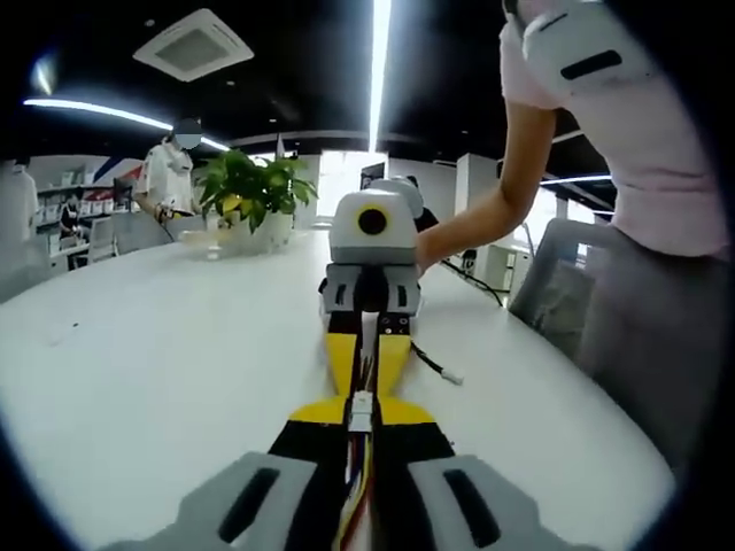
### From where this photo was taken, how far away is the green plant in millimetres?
558 mm

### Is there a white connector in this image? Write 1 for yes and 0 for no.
1

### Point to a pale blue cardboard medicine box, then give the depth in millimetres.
no pale blue cardboard medicine box in this image

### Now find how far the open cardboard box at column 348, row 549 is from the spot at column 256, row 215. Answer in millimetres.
open cardboard box not found

